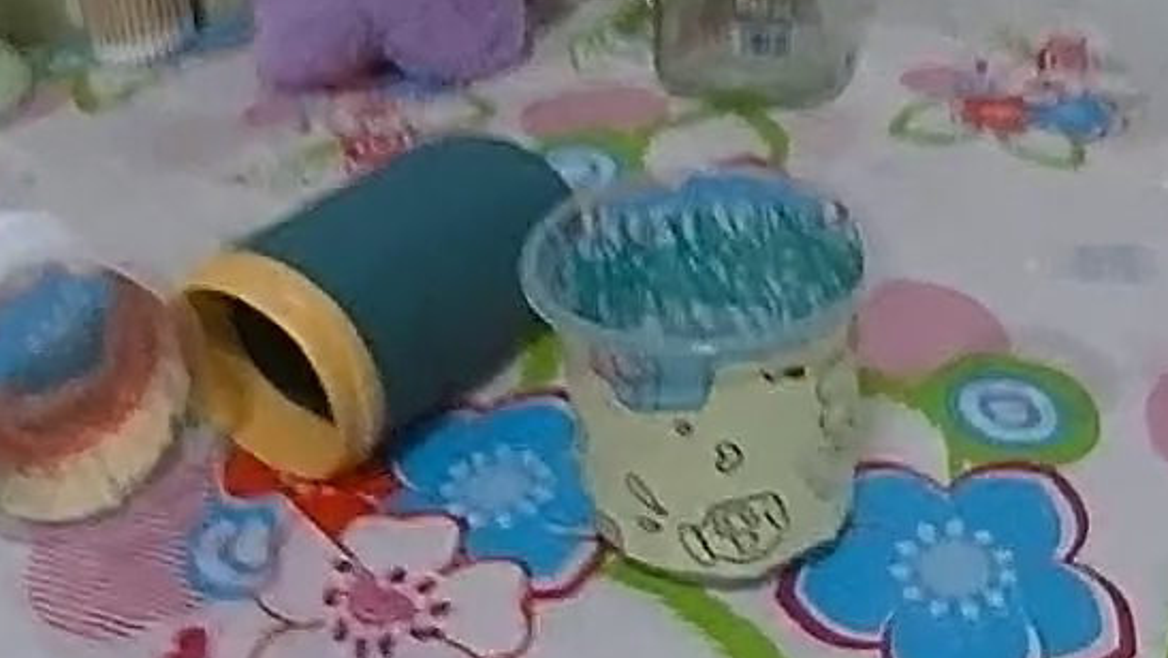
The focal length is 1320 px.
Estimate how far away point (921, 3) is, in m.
0.604
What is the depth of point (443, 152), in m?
0.364
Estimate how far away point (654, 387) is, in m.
0.262
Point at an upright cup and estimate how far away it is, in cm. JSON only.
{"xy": [714, 387], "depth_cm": 25.9}
